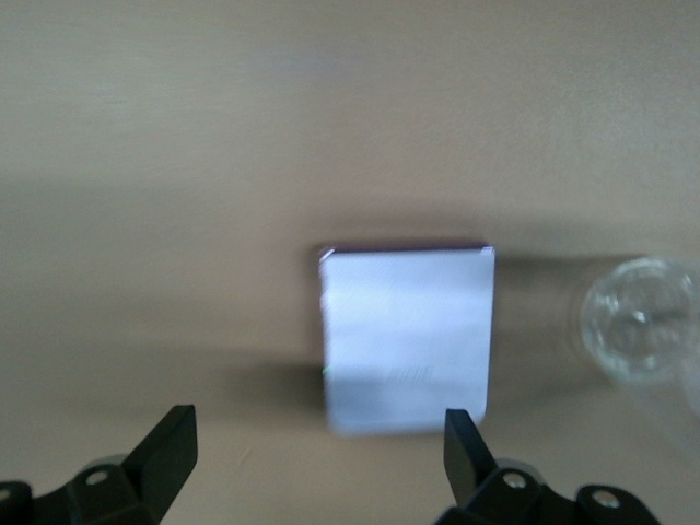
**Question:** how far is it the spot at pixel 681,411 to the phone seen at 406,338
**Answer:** Approximately 0.154 m.

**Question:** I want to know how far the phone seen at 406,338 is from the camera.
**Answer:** Approximately 0.188 m.

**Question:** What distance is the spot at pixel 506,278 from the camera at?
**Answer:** Approximately 0.197 m.

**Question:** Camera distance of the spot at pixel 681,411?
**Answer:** Approximately 0.215 m.

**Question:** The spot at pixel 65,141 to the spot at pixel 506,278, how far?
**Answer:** Approximately 0.204 m.

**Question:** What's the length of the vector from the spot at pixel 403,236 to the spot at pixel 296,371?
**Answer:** Approximately 0.082 m.

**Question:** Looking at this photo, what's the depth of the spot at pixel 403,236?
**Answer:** Approximately 0.191 m.

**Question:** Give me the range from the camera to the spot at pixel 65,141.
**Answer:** Approximately 0.178 m.

